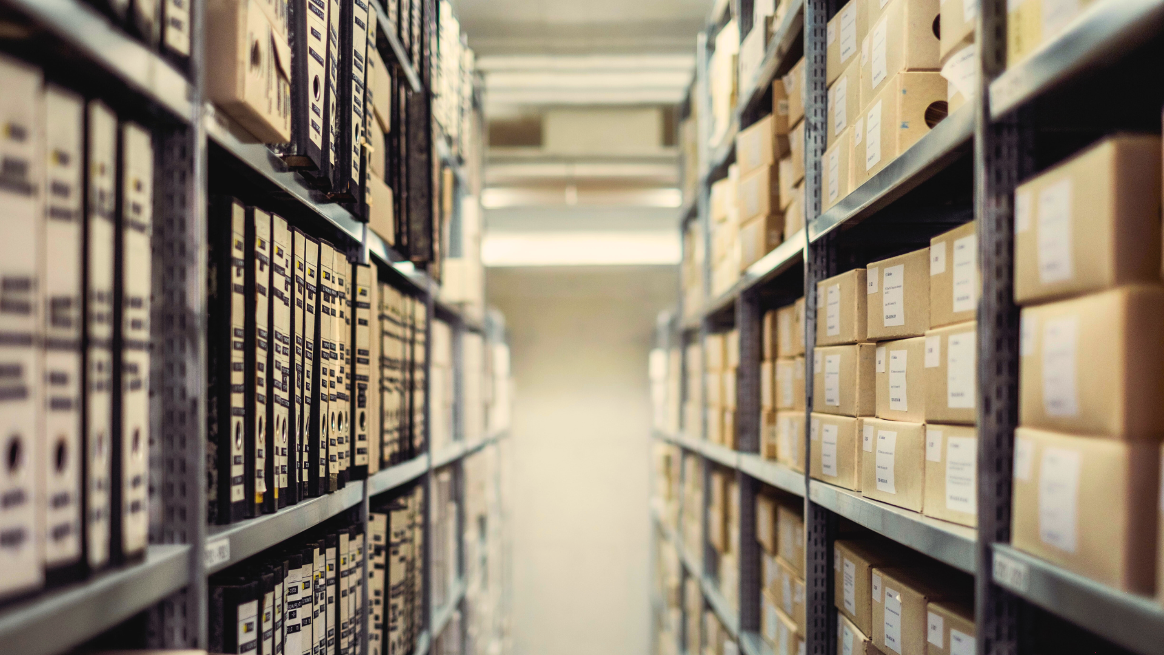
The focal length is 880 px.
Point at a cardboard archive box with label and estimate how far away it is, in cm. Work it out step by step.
Pixel: (951, 473)
Opposite edges: (949, 426), (953, 522)
Span in the image = √((953 - 949)² + (522 - 426)²) = 96 px
Real span ≈ 10.0 cm
Depth = focal length × real span / span in the image = 880 × 10.0 / 96 = 91.7 cm
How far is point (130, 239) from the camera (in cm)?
66.2
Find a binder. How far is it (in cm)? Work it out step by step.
Pixel: (60, 330)
Opposite edges: (57, 581), (60, 89)
Span in the image = √((60 - 57)² + (581 - 89)²) = 492 px
Real span ≈ 32.8 cm
Depth = focal length × real span / span in the image = 880 × 32.8 / 492 = 58.7 cm
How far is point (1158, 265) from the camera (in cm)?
66.2
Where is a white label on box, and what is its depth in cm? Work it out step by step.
Pixel: (1058, 498)
Opposite edges: (1058, 548), (1060, 447)
Span in the image = √((1060 - 1058)² + (548 - 447)²) = 101 px
Real span ≈ 7.9 cm
Depth = focal length × real span / span in the image = 880 × 7.9 / 101 = 68.8 cm
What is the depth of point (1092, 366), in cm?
66.9
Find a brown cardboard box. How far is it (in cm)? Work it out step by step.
Pixel: (1089, 506)
Opposite edges: (1015, 433), (1155, 571)
Span in the image = √((1155 - 1015)² + (571 - 433)²) = 197 px
Real span ≈ 14.7 cm
Depth = focal length × real span / span in the image = 880 × 14.7 / 197 = 65.7 cm
